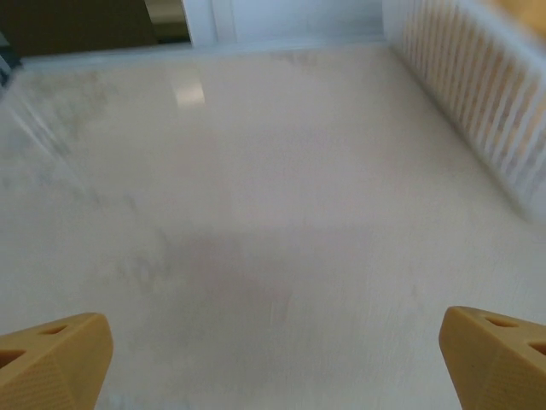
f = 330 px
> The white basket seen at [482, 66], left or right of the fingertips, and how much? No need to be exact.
6 inches to the right
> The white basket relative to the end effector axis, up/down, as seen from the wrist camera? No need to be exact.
2 inches up
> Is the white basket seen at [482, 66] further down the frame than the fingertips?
no
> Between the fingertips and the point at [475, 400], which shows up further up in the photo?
the fingertips
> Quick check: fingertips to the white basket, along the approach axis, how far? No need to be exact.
7 inches
